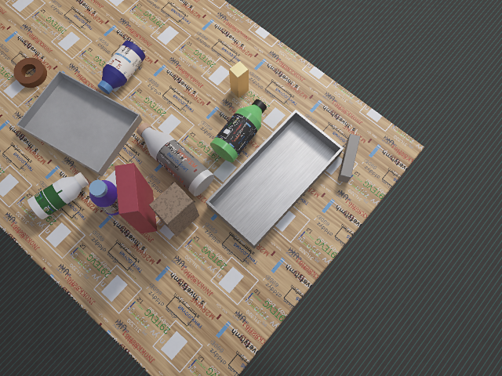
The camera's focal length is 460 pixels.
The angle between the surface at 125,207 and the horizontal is 1 degree.
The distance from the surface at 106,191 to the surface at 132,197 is 0.10 meters.
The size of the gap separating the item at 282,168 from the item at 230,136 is 0.02 meters.
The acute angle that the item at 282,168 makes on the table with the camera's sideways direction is 48 degrees.
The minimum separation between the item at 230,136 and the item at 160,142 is 0.04 meters.
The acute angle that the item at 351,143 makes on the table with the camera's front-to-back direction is 16 degrees.
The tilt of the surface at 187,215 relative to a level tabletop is 90 degrees.
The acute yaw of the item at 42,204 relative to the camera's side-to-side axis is 36 degrees.
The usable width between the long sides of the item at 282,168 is 0.12 meters.
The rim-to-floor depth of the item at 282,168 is 0.03 meters.
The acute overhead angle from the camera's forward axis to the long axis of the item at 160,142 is 47 degrees.
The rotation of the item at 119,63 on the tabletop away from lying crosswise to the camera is 58 degrees.
